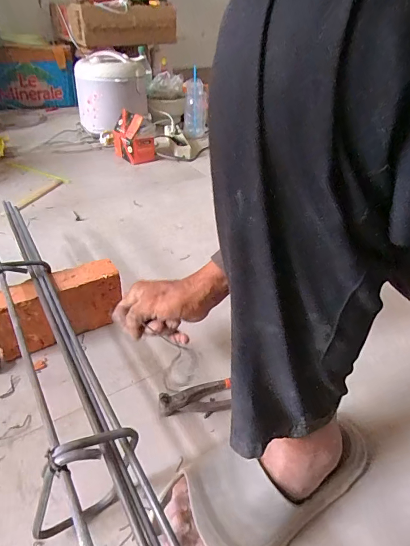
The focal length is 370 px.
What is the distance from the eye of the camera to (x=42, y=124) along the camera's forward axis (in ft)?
4.669

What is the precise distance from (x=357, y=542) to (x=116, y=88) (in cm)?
137.5

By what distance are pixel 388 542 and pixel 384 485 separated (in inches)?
2.34

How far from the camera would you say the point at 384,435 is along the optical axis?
18.68 inches

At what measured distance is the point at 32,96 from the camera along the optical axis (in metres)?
1.499

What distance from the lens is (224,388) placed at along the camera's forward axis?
51.5 cm

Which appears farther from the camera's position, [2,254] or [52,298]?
[2,254]

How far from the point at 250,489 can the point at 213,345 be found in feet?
0.830

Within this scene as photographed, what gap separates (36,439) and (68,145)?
3.520 feet

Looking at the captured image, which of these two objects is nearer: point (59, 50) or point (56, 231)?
point (56, 231)

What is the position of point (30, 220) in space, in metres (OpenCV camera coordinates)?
(-0.406, -0.123, 0.846)

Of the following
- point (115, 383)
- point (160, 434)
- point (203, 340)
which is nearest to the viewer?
point (160, 434)

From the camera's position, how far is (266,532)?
338mm

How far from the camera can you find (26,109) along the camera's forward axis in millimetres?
1543

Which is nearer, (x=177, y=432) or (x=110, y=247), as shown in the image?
(x=177, y=432)

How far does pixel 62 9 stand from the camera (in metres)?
1.508

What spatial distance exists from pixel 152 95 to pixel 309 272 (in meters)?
1.512

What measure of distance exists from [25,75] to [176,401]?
4.675 ft

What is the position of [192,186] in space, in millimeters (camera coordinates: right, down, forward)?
(-36, -252, 1060)

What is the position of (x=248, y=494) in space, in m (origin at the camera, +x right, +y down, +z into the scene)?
(0.041, 0.210, 0.345)

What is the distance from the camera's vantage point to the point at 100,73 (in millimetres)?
1253

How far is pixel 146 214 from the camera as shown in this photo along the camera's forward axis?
3.061ft

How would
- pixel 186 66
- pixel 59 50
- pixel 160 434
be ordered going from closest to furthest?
pixel 160 434, pixel 59 50, pixel 186 66
